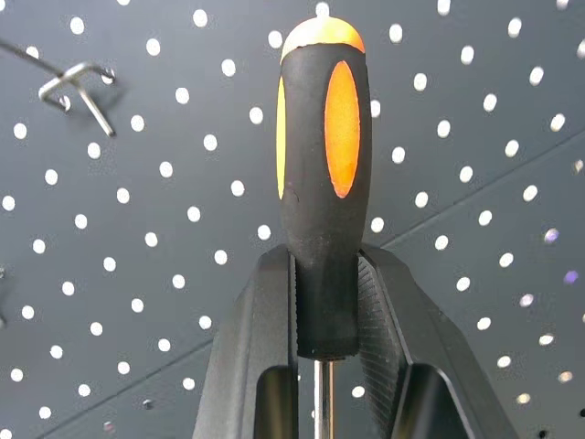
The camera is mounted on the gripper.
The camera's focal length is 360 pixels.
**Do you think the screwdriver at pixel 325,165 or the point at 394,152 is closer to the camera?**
screwdriver at pixel 325,165

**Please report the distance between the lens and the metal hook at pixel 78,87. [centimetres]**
15.7

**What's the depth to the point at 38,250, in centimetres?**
16.8

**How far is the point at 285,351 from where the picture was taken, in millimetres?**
61

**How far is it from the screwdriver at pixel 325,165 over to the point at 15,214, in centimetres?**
16.0

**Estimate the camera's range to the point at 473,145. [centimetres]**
15.8

